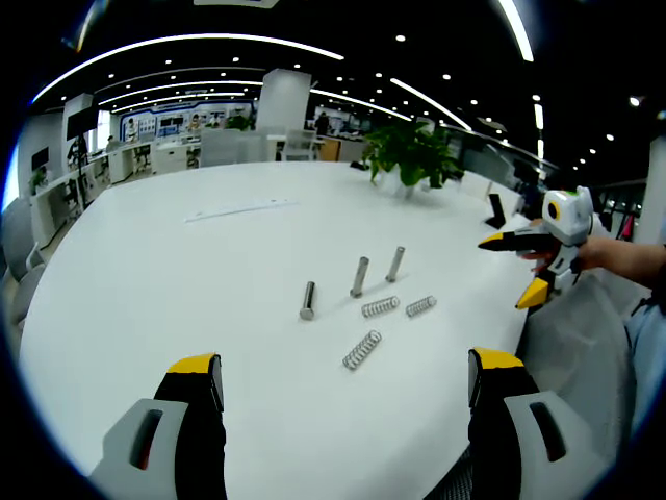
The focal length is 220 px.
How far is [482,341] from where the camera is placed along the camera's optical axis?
0.823 ft

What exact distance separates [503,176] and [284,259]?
5.95m

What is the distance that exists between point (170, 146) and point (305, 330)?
2.90 metres

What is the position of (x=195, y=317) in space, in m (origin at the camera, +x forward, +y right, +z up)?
(0.213, -0.178, -0.078)

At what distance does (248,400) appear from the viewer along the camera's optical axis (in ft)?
0.50

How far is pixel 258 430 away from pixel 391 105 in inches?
280.24

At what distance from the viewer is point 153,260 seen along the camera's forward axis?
0.883 feet

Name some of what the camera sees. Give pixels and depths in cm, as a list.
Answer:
- pins (360, 278): 28.6 cm

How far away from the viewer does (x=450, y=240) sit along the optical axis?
0.54 m

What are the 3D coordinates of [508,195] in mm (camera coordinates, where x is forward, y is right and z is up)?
(1149, 1114, 385)

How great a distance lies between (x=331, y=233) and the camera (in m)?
0.45

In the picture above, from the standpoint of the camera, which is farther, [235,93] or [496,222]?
[235,93]

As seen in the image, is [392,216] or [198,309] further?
[392,216]

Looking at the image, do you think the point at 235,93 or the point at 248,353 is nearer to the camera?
the point at 248,353

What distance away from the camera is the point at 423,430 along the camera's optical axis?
145 millimetres

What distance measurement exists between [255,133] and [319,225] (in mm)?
1121

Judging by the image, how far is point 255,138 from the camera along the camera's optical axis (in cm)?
119.5

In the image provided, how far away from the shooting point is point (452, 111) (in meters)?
4.66
